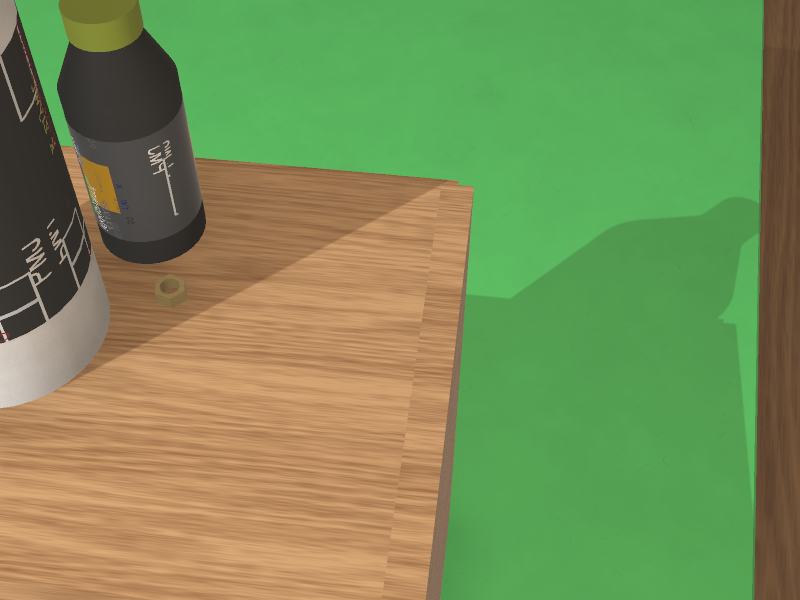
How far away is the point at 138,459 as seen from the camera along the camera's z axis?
43.7cm

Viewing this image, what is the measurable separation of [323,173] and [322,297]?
0.262 feet

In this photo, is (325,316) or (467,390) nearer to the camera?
(325,316)

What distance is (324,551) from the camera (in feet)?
1.349

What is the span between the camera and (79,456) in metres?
0.437

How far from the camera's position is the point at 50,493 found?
42.7cm

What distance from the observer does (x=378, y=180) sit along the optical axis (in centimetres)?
53.8

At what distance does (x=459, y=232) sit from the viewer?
515mm

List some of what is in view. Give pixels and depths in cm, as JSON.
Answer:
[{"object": "bottle", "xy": [129, 132], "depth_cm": 44.3}]

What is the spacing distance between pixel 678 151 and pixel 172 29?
1.761 feet

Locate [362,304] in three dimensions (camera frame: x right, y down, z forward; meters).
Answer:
(-0.017, 0.002, 0.488)

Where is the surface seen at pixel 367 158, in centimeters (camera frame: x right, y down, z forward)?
(-3.1, -13.3, 103.0)

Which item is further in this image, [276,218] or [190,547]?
[276,218]

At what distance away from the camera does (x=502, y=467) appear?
32.12 inches

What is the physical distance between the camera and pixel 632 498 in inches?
31.47

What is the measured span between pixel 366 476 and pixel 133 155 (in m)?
0.163

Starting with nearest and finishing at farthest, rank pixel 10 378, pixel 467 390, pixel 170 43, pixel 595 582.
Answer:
pixel 10 378, pixel 595 582, pixel 467 390, pixel 170 43

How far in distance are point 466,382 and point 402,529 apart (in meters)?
0.452
